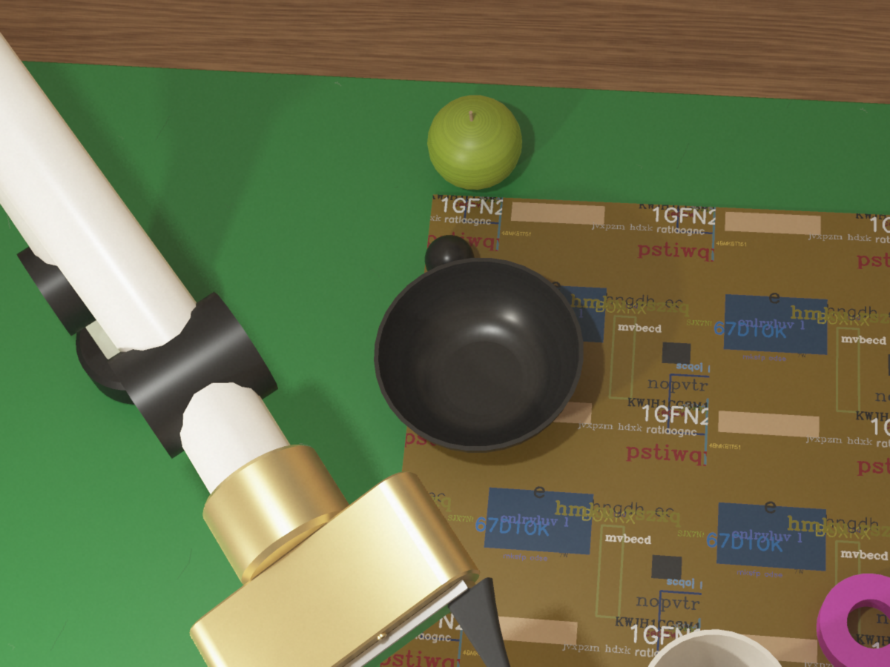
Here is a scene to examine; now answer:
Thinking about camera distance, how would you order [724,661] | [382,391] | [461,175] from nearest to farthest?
[724,661]
[382,391]
[461,175]

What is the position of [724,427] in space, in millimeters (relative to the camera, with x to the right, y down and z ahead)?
(191, 64, 1144)

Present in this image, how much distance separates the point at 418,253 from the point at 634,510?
248 millimetres

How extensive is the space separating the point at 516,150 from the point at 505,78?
2.805 ft

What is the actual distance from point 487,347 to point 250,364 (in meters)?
0.332

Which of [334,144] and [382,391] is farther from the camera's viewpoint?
[334,144]

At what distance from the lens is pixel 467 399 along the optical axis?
1164 mm

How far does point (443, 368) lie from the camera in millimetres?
1174

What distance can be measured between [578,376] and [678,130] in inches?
9.28

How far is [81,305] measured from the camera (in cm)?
105.1

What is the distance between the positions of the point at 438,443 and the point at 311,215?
23.1 cm

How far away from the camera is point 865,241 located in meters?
1.191

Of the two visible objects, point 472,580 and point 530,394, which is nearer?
point 472,580

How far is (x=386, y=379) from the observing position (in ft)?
3.735

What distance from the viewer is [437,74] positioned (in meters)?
2.046

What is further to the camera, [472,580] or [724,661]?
[724,661]

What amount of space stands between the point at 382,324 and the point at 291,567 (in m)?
0.331

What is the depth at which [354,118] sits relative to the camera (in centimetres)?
127.1

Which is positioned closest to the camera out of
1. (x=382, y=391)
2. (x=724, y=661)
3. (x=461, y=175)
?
(x=724, y=661)

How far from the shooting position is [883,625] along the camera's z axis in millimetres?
1080

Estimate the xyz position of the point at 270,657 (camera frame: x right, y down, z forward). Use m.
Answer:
(-0.086, 0.161, 0.831)

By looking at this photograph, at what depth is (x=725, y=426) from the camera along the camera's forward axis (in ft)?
3.754

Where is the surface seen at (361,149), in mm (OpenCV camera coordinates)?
(-63, -138, 1260)
